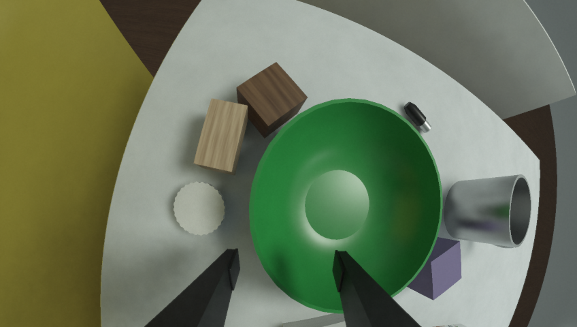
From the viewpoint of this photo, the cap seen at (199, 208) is 0.17 metres away.
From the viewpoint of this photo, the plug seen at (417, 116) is 0.22 metres away.
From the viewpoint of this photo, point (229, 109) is 0.16 metres away.
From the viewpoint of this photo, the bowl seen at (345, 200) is 0.20 metres away.
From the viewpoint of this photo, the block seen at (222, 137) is 0.16 metres away.
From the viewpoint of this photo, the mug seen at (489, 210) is 0.16 metres away.
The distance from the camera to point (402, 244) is 0.18 metres.
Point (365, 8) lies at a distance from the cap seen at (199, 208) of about 0.45 metres.
